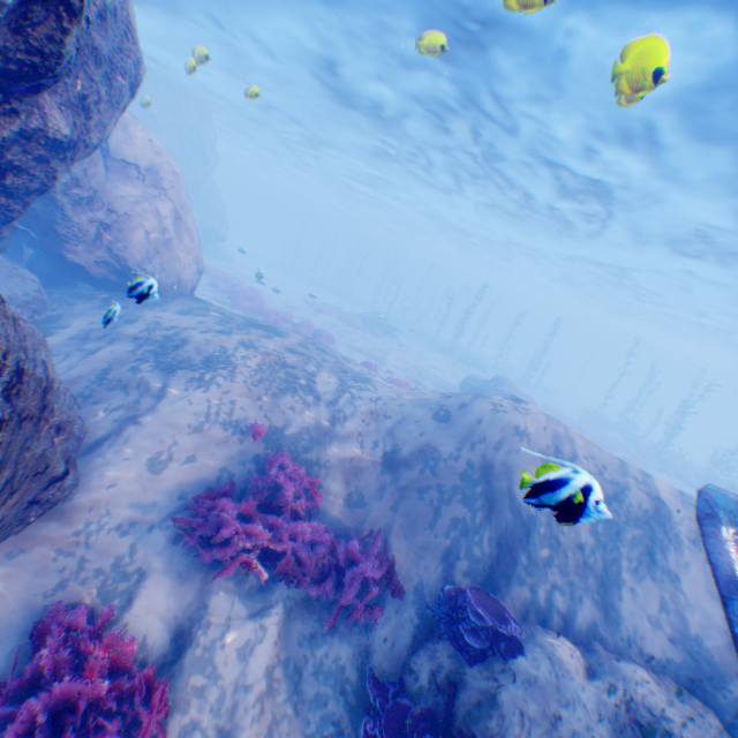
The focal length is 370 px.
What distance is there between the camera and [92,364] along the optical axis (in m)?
7.90

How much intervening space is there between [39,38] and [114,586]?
19.2 feet

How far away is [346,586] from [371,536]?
966 millimetres

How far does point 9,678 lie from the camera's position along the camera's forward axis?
349 cm

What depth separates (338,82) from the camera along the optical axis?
62.0ft

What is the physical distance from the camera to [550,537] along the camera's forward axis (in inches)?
263

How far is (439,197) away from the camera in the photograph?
32.0m

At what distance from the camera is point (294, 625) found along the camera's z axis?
5199mm

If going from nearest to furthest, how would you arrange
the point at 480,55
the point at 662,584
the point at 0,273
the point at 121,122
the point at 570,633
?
1. the point at 570,633
2. the point at 662,584
3. the point at 0,273
4. the point at 121,122
5. the point at 480,55

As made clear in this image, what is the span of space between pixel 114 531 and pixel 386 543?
4.20m

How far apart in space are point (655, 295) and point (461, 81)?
29.7m

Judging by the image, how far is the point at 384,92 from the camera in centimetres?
1789

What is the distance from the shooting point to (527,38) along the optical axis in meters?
10.9

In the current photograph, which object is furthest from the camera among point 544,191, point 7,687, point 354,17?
point 544,191

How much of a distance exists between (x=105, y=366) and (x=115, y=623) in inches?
211

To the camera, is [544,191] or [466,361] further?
[466,361]

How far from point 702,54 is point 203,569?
15.5 m

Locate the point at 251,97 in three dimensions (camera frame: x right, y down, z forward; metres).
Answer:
(-2.50, -5.80, 7.88)

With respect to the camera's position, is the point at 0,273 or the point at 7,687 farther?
the point at 0,273

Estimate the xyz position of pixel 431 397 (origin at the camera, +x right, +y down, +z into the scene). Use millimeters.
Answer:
(1573, 707, 9234)

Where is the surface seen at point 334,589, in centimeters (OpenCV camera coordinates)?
(-50, 326, 545)

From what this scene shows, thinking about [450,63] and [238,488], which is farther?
[450,63]

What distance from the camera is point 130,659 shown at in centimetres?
401
